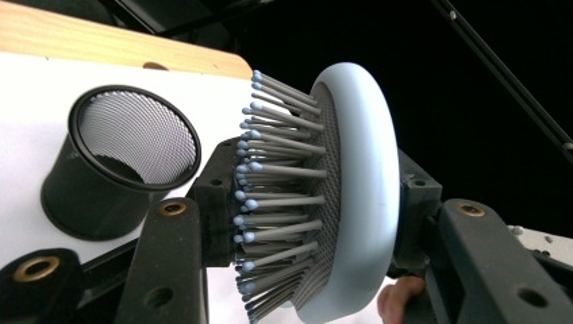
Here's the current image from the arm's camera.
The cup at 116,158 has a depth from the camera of 27.8 cm.
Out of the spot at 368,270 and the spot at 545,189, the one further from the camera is the spot at 545,189.
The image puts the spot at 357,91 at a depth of 8.8 cm.
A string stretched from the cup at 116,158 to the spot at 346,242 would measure 26.8 cm.
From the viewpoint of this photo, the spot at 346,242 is 7.8 cm away.
